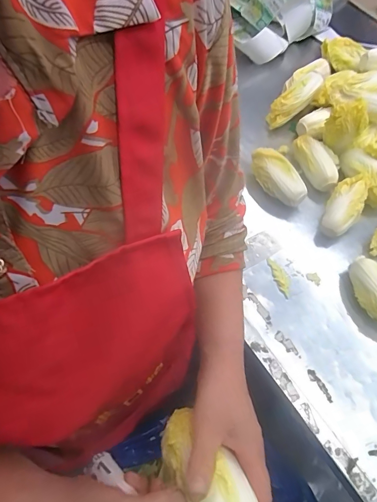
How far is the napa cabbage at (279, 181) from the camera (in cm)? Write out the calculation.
Opposite edges: (254, 150), (300, 203)
Actual size ≈ 12.0 cm
Size in pixels = √((300 − 254)² + (203 − 150)²) = 70 px
Focal length ≈ 350 px
Depth = focal length × actual size ÷ size in pixels = 350 × 12.0 ÷ 70 = 60.0 cm
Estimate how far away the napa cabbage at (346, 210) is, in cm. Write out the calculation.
Opposite edges: (361, 175), (329, 237)
Actual size ≈ 11.3 cm
Size in pixels = √((361 − 329)² + (237 − 175)²) = 70 px
Depth = focal length × actual size ÷ size in pixels = 350 × 11.3 ÷ 70 = 56.5 cm
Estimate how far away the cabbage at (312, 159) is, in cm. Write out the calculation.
Opposite edges: (301, 135), (332, 189)
Actual size ≈ 10.9 cm
Size in pixels = √((332 − 301)² + (189 − 135)²) = 62 px
Depth = focal length × actual size ÷ size in pixels = 350 × 10.9 ÷ 62 = 61.5 cm
